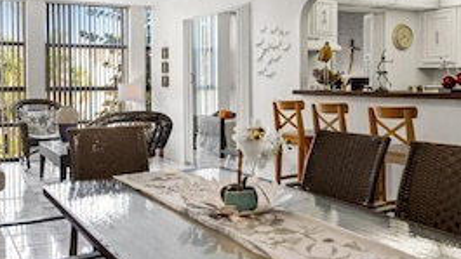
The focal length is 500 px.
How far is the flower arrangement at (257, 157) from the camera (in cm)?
196.7
